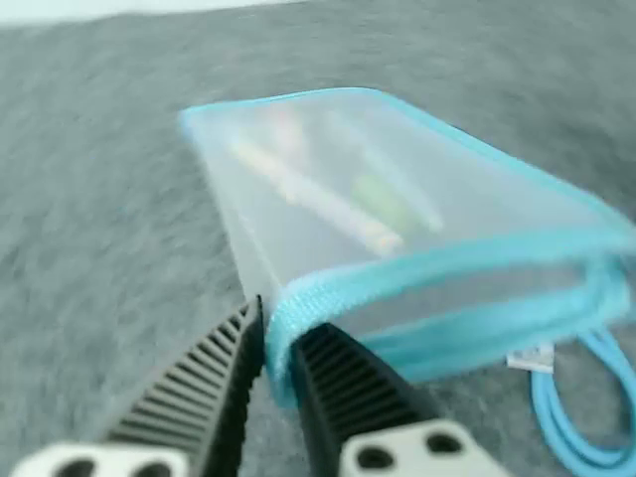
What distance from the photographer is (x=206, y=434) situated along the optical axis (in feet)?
0.261

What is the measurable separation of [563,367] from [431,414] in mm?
143

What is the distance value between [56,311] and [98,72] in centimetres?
17.1

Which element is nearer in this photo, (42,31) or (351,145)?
(351,145)

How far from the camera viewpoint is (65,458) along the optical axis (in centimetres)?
7.1

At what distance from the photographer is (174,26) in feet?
1.058

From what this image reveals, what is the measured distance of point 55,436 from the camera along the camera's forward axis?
18.4 cm

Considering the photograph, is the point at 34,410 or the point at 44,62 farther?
the point at 44,62

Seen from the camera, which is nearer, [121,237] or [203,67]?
[121,237]

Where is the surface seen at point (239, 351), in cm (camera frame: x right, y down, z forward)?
(-1.8, 2.5, 10.2)

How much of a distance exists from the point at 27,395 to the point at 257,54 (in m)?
0.243

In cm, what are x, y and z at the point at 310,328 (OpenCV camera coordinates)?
(-0.2, 2.1, 10.7)

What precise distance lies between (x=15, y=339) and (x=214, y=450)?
17.9cm

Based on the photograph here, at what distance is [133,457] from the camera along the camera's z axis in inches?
2.79

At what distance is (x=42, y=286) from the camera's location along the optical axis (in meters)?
0.221

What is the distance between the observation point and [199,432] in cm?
8.0

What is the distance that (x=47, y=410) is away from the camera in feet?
0.624
